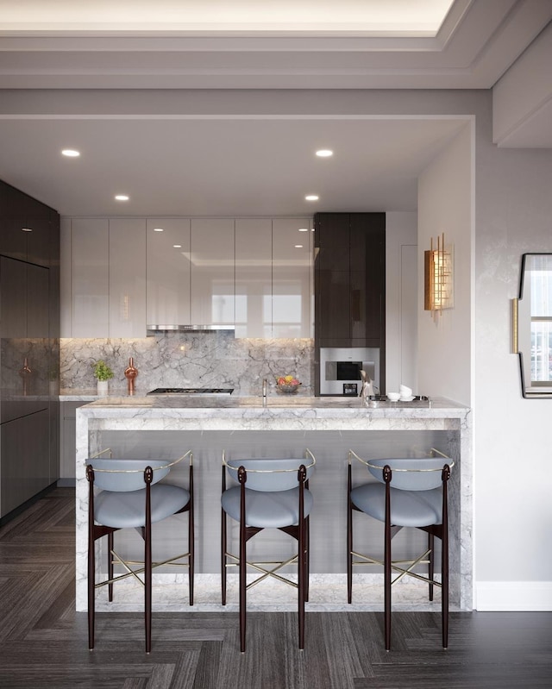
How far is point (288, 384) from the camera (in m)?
5.020
